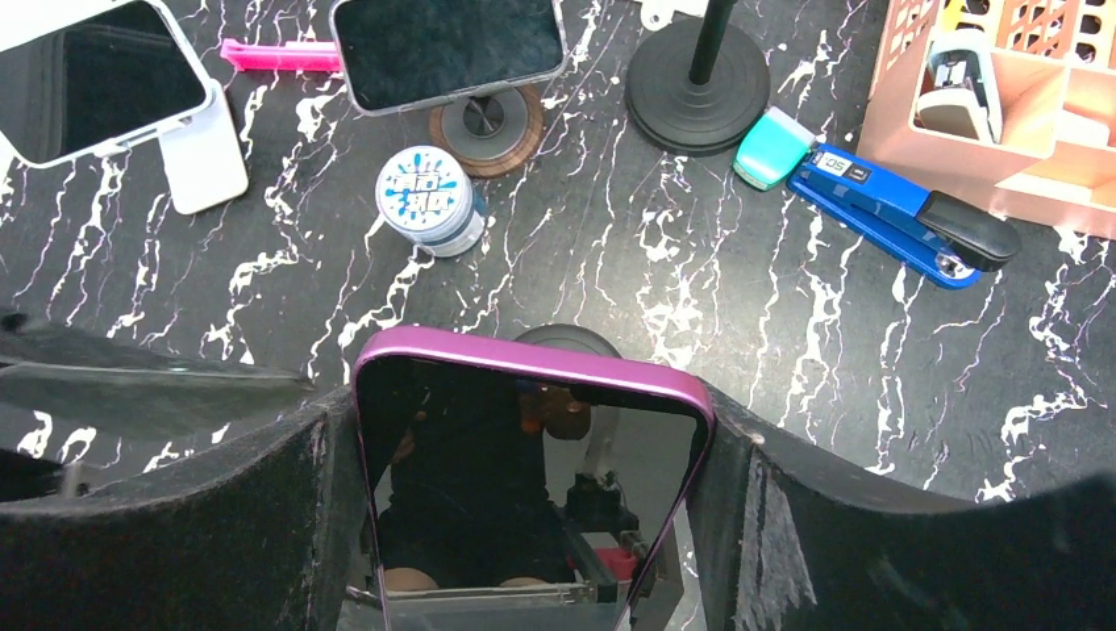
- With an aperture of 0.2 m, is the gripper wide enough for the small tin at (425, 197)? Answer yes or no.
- Yes
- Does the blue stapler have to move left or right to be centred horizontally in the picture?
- Left
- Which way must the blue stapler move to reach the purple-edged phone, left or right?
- Left
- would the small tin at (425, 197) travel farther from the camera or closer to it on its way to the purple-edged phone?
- Closer
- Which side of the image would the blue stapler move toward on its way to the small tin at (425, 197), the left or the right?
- Left
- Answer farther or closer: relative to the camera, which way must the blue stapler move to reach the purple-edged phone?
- Closer
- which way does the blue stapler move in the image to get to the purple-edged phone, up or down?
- Down
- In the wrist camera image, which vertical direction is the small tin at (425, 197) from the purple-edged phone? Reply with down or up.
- Up
